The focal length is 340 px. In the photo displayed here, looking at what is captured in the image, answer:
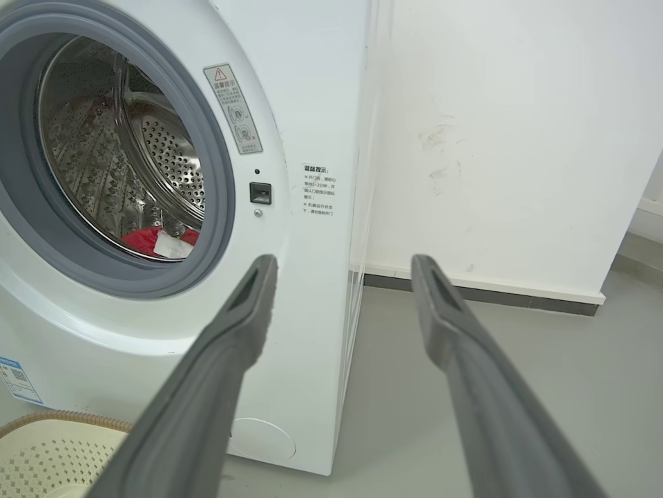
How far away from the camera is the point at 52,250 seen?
455 millimetres

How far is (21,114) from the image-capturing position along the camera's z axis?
43.5cm

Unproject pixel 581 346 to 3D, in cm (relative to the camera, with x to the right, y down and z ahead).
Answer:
(64.3, 24.9, 85.5)

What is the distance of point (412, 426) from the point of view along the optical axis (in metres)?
0.65

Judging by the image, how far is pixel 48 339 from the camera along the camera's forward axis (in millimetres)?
513

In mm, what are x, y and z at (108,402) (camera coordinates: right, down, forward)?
(-368, 252, 562)

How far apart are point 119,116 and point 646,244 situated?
181.3 cm

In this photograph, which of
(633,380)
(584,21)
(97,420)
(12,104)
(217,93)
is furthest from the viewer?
(633,380)

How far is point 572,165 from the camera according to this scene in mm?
798

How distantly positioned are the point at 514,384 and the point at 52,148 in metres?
0.66

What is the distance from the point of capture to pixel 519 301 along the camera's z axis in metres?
0.98

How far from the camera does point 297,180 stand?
1.056ft

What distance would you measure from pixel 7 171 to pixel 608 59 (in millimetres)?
1079

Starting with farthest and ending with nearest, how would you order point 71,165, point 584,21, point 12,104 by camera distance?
point 584,21, point 71,165, point 12,104

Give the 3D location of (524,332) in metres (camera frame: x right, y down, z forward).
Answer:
(0.513, 0.220, 0.895)

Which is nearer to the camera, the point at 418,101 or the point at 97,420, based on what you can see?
the point at 97,420

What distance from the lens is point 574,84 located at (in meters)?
0.72

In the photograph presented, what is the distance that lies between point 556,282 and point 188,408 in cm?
109.3

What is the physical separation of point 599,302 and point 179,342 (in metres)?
1.05

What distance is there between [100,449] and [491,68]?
1.01 m

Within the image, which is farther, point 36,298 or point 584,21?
point 584,21

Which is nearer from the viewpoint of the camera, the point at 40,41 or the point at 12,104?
the point at 40,41

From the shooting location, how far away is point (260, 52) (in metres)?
0.28
